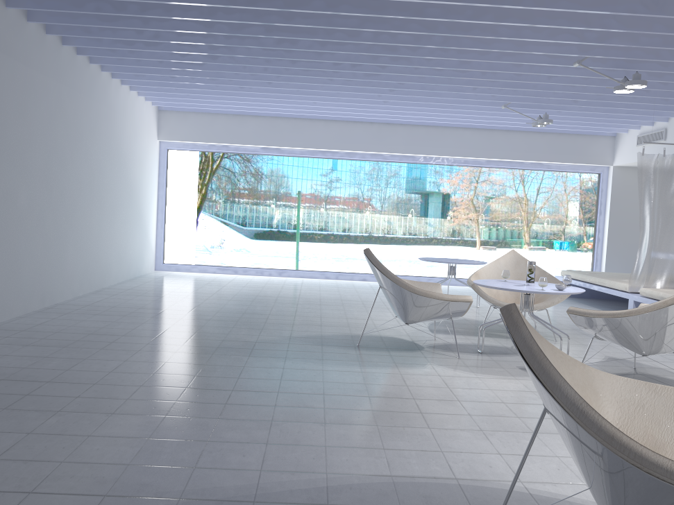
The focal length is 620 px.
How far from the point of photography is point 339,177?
441 inches

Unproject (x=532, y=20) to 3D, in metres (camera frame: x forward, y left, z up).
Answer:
(4.50, -1.43, 1.69)

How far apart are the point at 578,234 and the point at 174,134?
24.2ft

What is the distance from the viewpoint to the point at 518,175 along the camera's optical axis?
11.3 metres

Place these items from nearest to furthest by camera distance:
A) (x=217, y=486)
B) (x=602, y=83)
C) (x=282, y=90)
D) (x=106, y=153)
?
(x=217, y=486)
(x=602, y=83)
(x=106, y=153)
(x=282, y=90)

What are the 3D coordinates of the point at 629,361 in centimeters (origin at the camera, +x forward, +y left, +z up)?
(471, -222, -83)

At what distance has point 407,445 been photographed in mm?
2690

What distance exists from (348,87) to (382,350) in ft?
12.3

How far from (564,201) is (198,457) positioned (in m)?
10.3

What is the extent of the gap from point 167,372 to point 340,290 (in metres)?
4.67

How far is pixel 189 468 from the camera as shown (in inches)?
91.4

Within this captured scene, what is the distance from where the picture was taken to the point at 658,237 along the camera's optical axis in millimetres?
6803

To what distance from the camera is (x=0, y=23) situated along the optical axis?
4.64m

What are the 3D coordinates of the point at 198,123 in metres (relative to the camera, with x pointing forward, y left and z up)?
(9.31, 2.09, 1.95)

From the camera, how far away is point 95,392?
3200 millimetres

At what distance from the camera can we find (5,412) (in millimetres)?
2820

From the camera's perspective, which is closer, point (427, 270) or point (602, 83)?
point (602, 83)

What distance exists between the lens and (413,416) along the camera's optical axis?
310 centimetres

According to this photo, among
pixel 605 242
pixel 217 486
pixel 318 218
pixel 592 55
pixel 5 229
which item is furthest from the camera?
pixel 318 218

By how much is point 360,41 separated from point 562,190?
7.36m

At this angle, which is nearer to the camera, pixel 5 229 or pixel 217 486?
pixel 217 486

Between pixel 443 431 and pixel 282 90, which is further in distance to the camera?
pixel 282 90

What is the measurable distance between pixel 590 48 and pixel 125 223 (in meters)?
5.75
